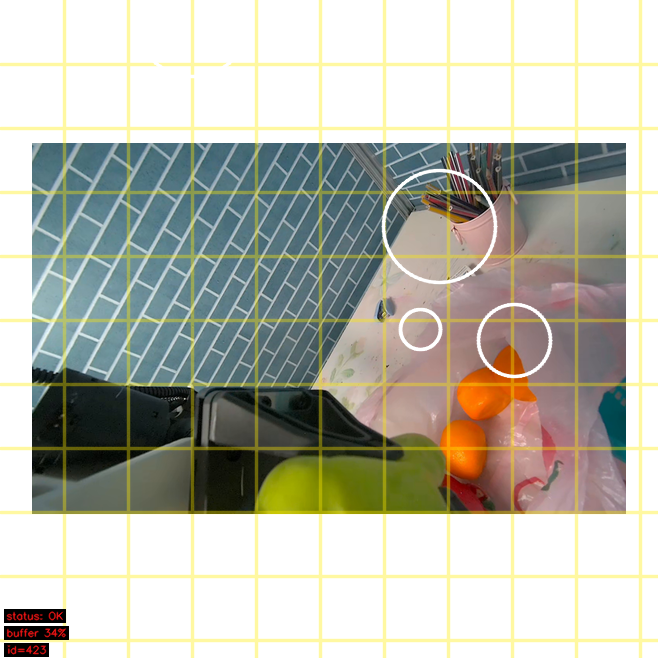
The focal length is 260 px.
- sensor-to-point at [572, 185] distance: 18 inches
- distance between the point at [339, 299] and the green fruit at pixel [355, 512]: 32 inches
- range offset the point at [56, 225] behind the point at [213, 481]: 18 inches
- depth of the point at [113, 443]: 6 inches
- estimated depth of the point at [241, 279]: 29 inches
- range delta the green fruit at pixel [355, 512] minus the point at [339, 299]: -31 inches
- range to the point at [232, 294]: 28 inches
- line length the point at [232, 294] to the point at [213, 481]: 26 inches
